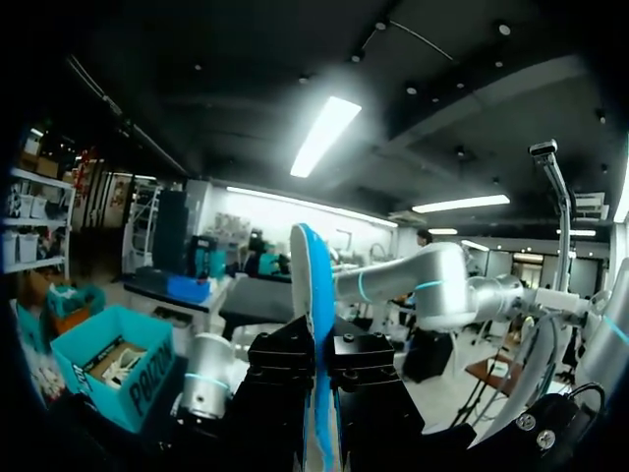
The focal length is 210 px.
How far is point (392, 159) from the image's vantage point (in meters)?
3.10

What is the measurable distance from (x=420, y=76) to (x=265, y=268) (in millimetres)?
3080

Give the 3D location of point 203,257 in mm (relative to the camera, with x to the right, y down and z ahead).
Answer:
(-1058, 139, 1677)

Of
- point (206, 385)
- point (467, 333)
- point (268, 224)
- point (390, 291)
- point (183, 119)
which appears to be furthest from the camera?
point (268, 224)

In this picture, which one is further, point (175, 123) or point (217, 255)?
point (175, 123)

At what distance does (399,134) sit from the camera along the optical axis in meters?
2.12

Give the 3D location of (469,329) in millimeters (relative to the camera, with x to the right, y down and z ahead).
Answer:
(2997, 1773, 3121)

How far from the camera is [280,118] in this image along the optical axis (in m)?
2.53

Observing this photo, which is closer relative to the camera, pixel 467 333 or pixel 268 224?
pixel 467 333

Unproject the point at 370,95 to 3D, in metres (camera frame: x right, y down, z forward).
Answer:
(0.565, -1.662, 1.898)

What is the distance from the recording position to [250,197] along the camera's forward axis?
4.95 metres

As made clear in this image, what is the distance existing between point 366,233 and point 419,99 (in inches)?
151.11

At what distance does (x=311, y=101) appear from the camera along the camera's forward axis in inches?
85.50

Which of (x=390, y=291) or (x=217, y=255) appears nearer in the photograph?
(x=390, y=291)

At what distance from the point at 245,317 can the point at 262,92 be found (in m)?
2.48

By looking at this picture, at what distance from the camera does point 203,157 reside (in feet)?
13.37

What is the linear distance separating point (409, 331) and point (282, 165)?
3826 mm

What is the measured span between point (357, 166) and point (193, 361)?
3.44 metres

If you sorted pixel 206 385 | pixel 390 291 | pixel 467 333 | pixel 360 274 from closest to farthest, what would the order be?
pixel 206 385 → pixel 390 291 → pixel 360 274 → pixel 467 333

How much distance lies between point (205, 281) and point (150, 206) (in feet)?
11.68

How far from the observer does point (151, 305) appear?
1094 millimetres

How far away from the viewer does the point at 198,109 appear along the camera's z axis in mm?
2321

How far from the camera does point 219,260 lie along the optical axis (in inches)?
72.89
